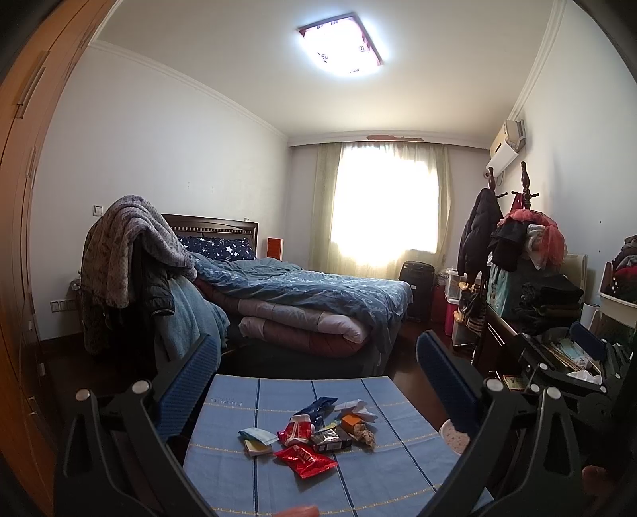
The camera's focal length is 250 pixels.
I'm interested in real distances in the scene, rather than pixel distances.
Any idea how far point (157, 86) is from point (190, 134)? 2.4 ft
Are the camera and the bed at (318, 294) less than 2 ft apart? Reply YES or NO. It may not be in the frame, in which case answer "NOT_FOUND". NO
